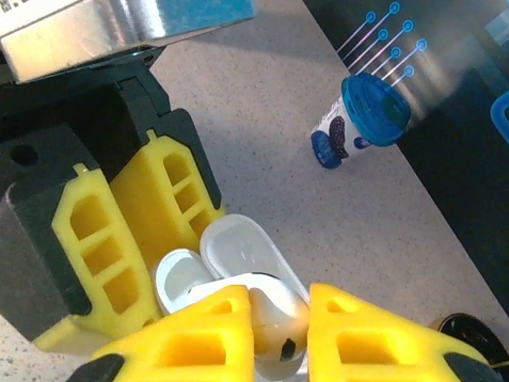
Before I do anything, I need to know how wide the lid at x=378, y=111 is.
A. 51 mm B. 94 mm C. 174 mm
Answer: B.
